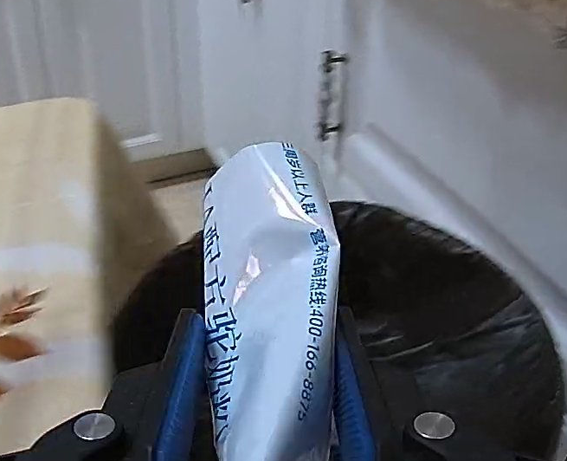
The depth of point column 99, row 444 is 73 millimetres.
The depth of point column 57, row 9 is 963 millimetres.
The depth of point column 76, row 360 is 195 millimetres.
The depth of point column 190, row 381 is 95 millimetres.
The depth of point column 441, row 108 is 470 millimetres.
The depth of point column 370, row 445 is 76 millimetres.
